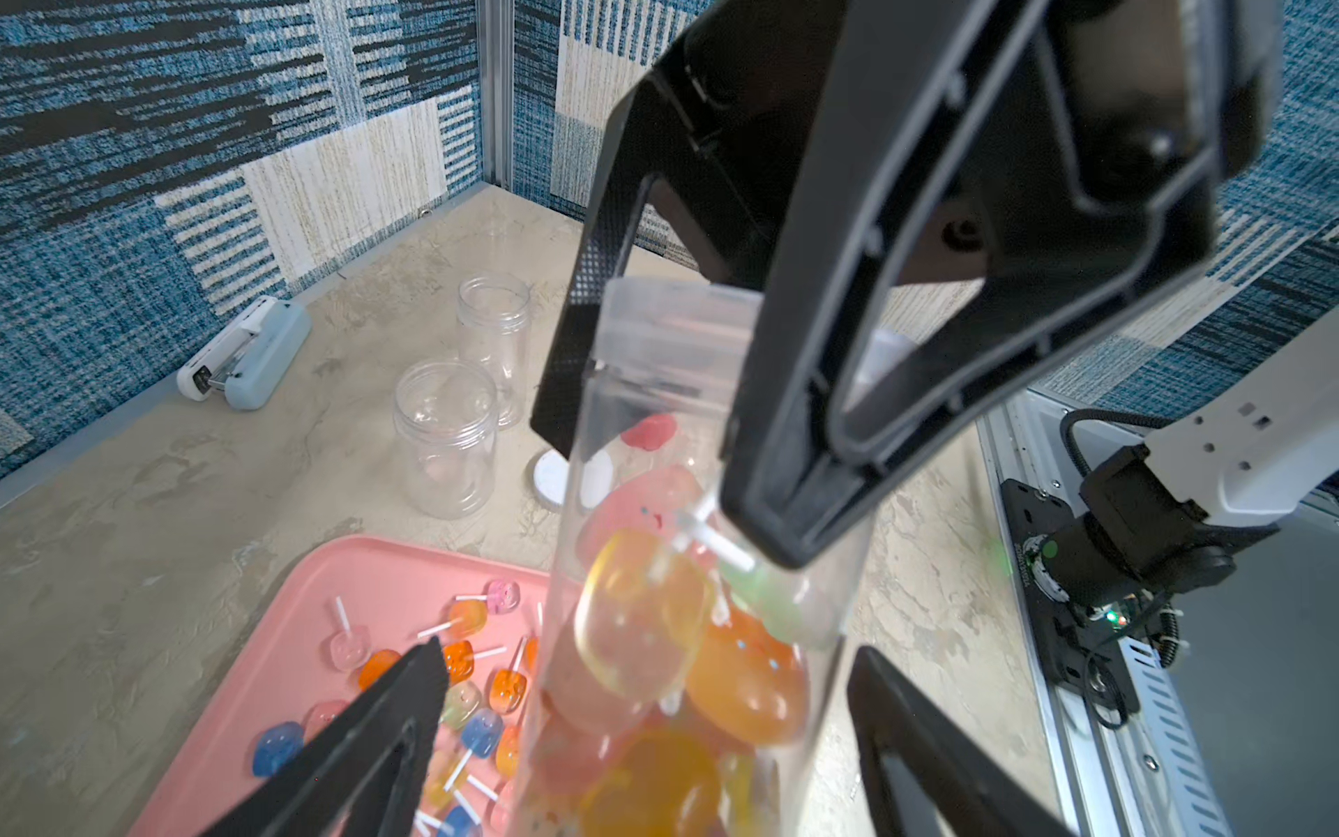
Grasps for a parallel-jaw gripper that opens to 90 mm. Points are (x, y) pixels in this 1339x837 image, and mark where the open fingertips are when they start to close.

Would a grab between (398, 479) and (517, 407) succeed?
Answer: Yes

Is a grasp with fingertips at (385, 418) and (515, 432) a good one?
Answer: Yes

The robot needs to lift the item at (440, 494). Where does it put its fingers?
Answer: [[379, 437], [515, 414]]

